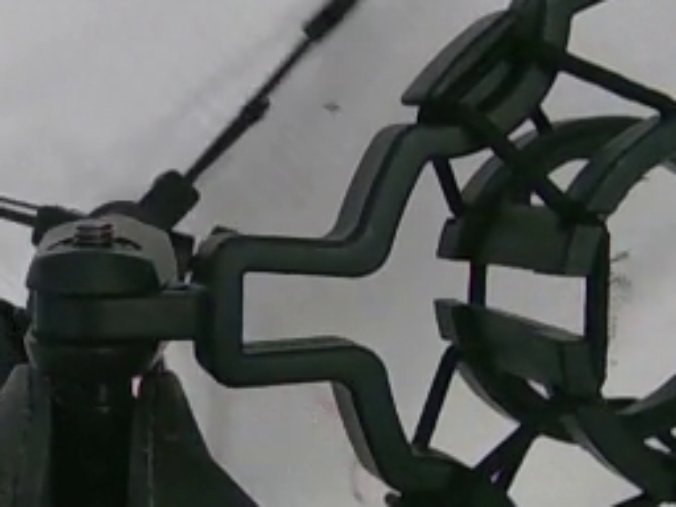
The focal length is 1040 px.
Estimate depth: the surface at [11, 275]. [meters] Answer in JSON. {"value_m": 0.328}
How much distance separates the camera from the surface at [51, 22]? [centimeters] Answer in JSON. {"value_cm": 32.5}
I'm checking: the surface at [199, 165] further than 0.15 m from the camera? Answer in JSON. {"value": true}
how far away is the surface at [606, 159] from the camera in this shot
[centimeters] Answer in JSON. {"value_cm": 13.7}
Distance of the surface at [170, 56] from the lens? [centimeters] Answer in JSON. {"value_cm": 32.9}
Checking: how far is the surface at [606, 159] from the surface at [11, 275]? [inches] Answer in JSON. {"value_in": 9.3}
